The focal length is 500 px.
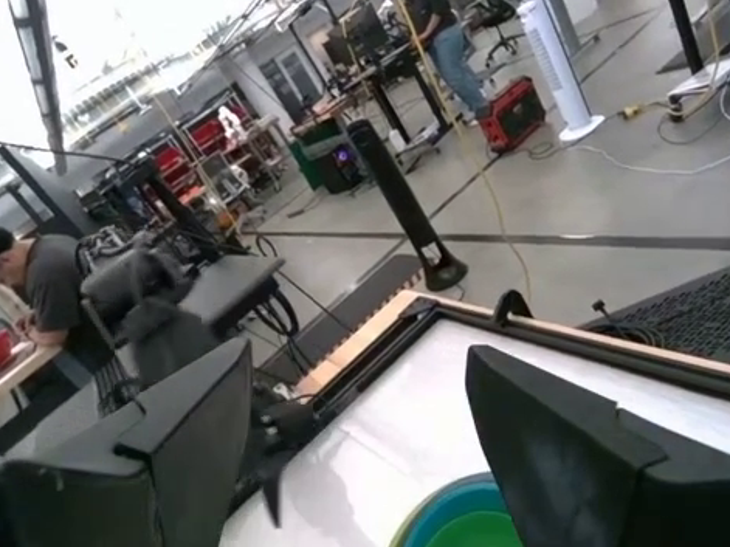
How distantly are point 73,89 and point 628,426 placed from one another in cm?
478.7

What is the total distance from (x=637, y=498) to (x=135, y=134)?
4.737 metres

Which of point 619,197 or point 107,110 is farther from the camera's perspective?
point 107,110

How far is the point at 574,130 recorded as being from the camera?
11.185ft

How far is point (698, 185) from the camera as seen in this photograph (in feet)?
7.503

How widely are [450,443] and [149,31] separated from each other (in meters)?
4.522

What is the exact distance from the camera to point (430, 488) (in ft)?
2.041

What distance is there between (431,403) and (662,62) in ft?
12.392

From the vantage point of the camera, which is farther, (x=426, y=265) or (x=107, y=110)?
(x=107, y=110)

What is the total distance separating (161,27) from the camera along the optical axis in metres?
4.116

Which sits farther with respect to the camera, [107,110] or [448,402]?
[107,110]

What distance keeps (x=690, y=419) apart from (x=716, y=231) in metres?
1.751

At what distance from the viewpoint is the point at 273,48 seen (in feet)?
14.823

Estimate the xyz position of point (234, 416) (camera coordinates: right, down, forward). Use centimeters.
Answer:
(-2.3, 2.5, 8.6)

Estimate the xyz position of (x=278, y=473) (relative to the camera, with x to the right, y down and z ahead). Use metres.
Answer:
(-0.080, 0.183, 0.452)

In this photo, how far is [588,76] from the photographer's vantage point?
163.67 inches

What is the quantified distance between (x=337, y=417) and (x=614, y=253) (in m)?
1.759

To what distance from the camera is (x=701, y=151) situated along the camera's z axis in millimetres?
2493

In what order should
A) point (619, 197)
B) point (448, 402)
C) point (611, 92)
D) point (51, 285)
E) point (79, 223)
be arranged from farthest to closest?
point (611, 92), point (619, 197), point (51, 285), point (79, 223), point (448, 402)

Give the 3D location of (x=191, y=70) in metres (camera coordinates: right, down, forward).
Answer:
(-1.521, -1.772, 4.268)

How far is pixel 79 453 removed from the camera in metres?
0.057

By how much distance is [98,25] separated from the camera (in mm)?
3895

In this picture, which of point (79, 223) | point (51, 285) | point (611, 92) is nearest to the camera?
point (79, 223)
